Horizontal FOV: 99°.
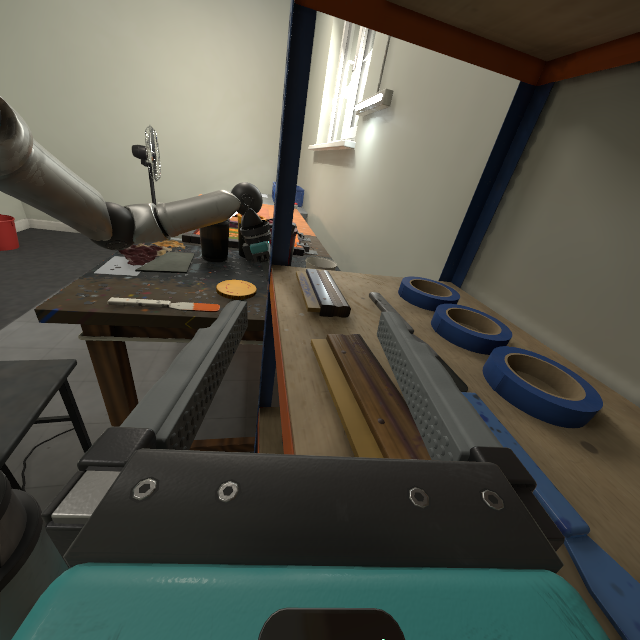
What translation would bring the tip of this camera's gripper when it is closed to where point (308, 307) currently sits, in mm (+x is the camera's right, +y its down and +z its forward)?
(-13, -17, 226)

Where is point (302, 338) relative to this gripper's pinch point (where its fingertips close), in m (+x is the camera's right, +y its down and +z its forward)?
(-0.019, 0.024, 0.178)

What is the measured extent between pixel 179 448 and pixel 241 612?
5.4cm

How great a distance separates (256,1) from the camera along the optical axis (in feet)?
8.220

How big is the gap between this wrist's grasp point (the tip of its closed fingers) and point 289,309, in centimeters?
24.3

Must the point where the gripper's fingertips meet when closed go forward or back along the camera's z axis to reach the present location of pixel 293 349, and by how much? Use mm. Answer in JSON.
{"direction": "forward", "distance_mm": 154}

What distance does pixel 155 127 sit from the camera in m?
2.822

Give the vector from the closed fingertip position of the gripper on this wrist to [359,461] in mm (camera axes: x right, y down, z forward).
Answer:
(12, 32, -109)

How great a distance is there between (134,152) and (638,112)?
9.370 ft

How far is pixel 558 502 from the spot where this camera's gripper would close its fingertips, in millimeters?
224

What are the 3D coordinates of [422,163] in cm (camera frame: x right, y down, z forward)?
(31.4, -48.0, 83.1)

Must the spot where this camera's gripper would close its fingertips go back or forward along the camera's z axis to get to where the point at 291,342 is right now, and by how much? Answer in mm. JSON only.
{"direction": "forward", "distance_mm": 166}

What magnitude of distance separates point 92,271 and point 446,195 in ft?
3.256

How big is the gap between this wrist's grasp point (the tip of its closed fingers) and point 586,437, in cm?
32.1

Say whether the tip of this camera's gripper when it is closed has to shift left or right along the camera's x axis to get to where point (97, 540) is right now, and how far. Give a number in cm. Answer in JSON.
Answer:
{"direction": "left", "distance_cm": 3.1}

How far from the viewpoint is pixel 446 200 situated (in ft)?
2.359

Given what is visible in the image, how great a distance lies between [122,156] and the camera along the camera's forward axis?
289.1 cm

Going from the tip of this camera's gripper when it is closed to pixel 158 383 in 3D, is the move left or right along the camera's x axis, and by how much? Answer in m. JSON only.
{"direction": "left", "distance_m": 0.050}

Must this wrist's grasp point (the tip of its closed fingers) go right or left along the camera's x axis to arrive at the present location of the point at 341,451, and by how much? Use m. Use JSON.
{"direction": "right", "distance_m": 0.021}

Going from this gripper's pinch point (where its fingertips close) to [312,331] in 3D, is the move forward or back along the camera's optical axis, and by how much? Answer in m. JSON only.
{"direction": "forward", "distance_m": 0.196}
